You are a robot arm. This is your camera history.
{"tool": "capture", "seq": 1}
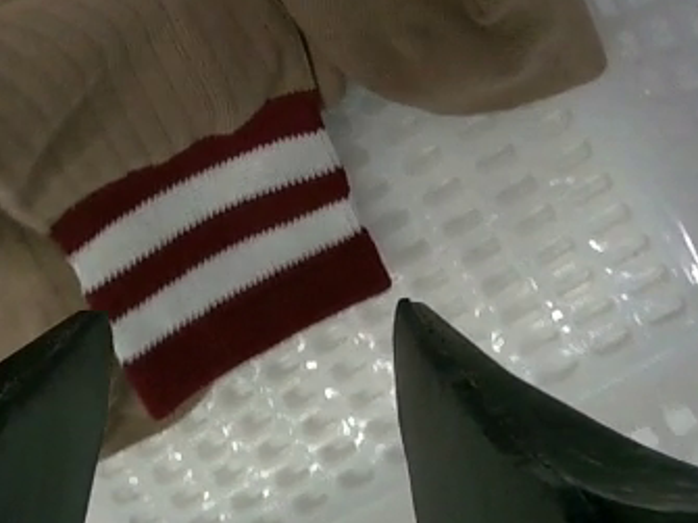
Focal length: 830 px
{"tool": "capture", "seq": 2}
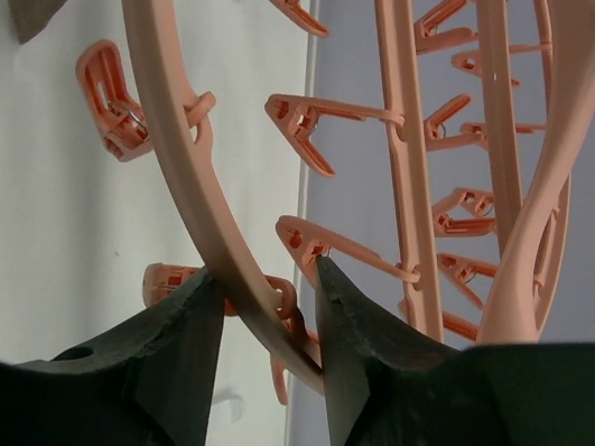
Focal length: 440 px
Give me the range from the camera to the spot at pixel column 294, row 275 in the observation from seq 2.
Estimated at 65.4 cm.

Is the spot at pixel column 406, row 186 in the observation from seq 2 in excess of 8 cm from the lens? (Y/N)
Y

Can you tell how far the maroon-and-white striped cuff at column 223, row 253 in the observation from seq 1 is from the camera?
It's roughly 19.7 cm from the lens.

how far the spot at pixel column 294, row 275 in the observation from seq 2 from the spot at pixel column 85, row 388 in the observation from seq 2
~61.1 cm

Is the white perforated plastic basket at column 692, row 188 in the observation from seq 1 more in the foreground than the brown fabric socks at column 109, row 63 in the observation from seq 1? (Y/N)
N

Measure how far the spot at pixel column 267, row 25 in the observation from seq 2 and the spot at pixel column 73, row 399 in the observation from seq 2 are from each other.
63.8 cm

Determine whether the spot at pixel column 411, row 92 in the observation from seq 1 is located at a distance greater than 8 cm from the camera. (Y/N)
Y

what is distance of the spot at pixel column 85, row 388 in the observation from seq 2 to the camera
Its depth is about 4.7 cm.

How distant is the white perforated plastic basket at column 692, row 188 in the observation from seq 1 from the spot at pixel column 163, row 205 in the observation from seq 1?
My estimate is 12.7 cm.

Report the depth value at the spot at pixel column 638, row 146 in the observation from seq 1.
Estimated at 20.9 cm.

